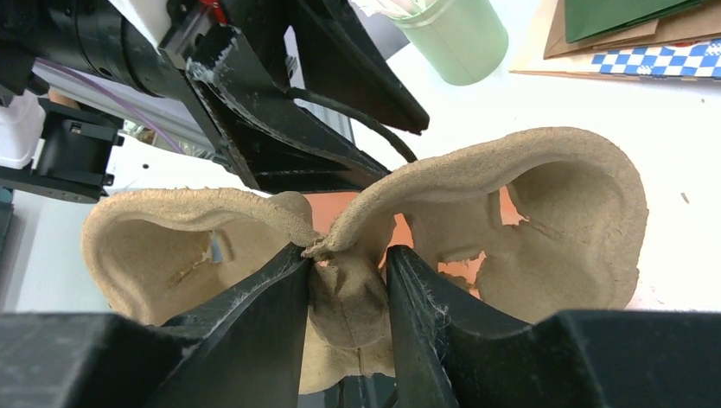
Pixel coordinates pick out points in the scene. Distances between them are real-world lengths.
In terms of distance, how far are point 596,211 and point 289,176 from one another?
137 millimetres

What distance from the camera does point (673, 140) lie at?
14.54 inches

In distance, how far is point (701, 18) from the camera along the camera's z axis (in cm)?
35.0

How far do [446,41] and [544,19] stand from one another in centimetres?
13.9

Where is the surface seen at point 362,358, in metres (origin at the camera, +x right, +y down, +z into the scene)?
(0.001, 0.062, 0.150)

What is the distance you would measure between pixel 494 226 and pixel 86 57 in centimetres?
19.8

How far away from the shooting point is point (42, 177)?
37.1 cm

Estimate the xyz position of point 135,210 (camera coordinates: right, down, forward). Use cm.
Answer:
(-7.5, 0.2, 12.4)

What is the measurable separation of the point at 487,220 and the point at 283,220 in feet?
0.282

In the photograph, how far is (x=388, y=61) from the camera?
25.64 inches

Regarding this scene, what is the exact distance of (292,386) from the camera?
107 mm

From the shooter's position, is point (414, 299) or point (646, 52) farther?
point (646, 52)

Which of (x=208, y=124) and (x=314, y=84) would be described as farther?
(x=314, y=84)

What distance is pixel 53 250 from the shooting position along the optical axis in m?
1.555

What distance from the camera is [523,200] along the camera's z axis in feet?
0.502

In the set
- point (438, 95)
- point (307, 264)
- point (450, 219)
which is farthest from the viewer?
point (438, 95)

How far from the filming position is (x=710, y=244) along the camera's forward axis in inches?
13.12

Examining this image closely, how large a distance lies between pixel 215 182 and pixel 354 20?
0.330m

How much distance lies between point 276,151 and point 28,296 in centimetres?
182.7

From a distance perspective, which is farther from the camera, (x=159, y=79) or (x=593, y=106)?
(x=593, y=106)

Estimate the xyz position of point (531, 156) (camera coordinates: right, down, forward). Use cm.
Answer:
(5.0, -1.4, 11.0)

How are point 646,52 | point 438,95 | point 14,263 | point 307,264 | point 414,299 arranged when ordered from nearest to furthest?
point 414,299 → point 307,264 → point 646,52 → point 438,95 → point 14,263

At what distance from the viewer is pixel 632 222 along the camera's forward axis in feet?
0.412
